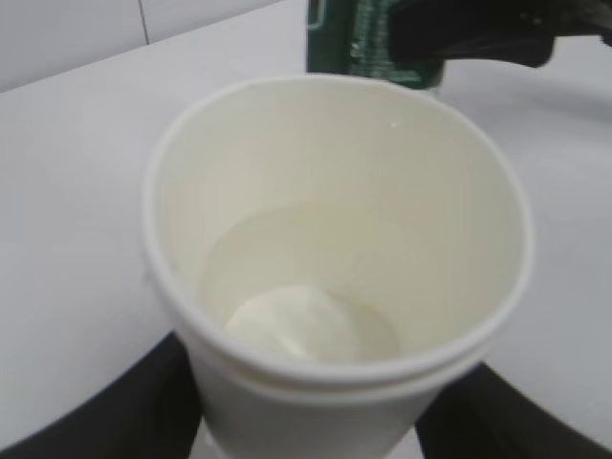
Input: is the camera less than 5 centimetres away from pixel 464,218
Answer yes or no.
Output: no
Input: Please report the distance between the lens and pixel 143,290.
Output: about 21.7 centimetres
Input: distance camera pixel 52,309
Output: about 20.6 centimetres
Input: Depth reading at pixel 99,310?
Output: about 20.7 centimetres
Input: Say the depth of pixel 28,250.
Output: about 23.5 centimetres
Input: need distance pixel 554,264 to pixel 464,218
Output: about 16.8 centimetres
